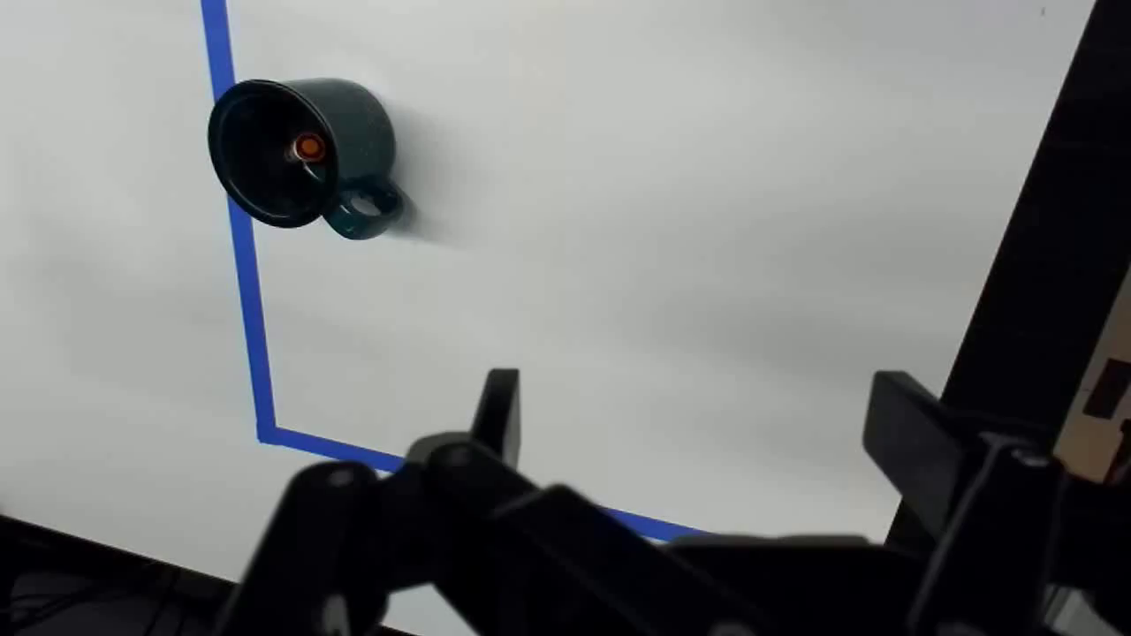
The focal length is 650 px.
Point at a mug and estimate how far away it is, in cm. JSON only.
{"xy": [304, 175], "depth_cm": 52.5}
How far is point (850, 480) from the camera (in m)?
0.56
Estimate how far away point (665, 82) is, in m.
0.46
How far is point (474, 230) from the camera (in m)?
0.55
